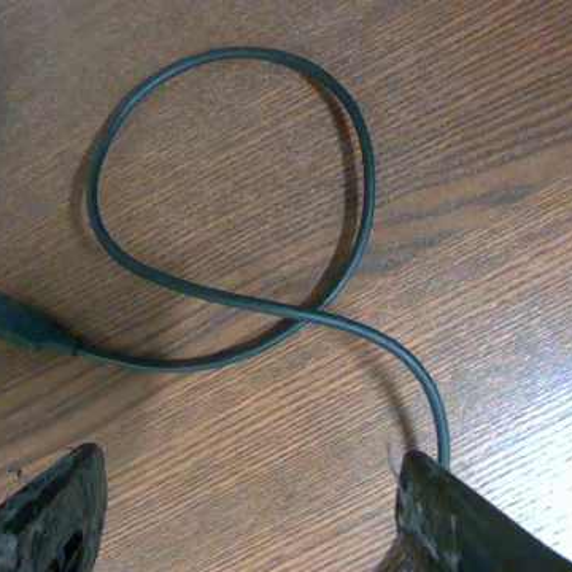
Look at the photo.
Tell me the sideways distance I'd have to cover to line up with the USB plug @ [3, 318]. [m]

It comes to 0.093m to the left.

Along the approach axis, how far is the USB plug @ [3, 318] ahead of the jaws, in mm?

Around 94mm to go.

